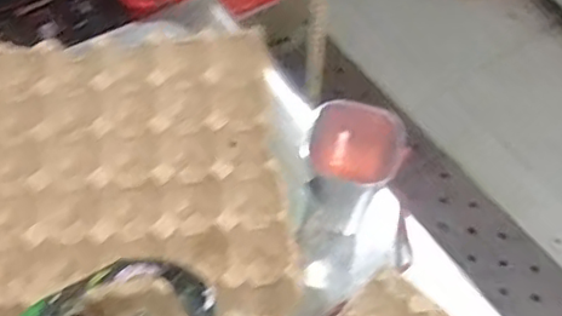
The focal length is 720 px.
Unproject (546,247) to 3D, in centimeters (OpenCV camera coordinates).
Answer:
(62.1, 21.0, 172.1)

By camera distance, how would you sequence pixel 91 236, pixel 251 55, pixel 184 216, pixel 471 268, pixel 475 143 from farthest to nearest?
pixel 475 143
pixel 471 268
pixel 251 55
pixel 184 216
pixel 91 236

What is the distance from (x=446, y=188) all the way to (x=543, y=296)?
313 mm

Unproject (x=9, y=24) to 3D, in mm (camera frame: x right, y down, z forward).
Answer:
(-387, -190, 1014)

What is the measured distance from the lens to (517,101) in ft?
6.37

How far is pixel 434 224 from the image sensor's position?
5.457ft

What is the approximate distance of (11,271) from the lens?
0.56m

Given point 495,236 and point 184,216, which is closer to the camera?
point 184,216

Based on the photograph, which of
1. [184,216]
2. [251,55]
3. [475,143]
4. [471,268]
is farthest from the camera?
[475,143]

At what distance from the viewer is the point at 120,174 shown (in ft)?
2.03

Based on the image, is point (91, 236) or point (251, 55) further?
point (251, 55)

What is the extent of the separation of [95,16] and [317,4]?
0.45 m

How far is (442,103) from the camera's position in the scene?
1.80 metres

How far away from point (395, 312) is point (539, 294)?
3.463 feet

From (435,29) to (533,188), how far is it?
0.50 m

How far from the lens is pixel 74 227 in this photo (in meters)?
0.58

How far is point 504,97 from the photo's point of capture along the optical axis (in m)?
1.95

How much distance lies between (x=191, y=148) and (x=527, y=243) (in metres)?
1.23

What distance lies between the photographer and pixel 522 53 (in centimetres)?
191.4

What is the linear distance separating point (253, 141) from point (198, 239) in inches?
4.07

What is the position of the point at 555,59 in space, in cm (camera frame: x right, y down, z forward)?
(69.4, -24.8, 187.8)

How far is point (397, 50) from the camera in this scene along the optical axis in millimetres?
1998
